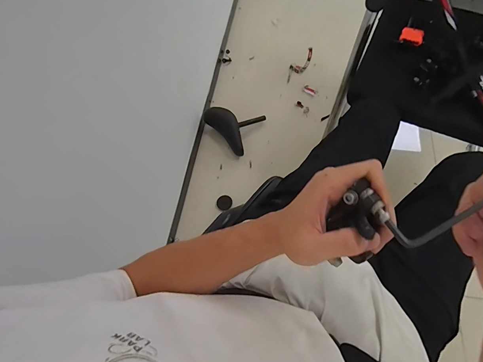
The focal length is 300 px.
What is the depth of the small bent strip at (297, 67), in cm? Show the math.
Opposite edges: (311, 47), (287, 83)
Real size ~ 19.8 cm
Size in the image = sqrt((311 - 287)**2 + (83 - 47)**2) = 43 px
Distance from the camera = focal length * real size / size in the image = 300 * 19.8 / 43 = 138.1 cm
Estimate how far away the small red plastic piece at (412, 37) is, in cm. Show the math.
Opposite edges: (399, 36), (423, 42)
Real size ~ 6.4 cm
Size in the image = sqrt((423 - 399)**2 + (42 - 36)**2) = 25 px
Distance from the camera = focal length * real size / size in the image = 300 * 6.4 / 25 = 76.8 cm
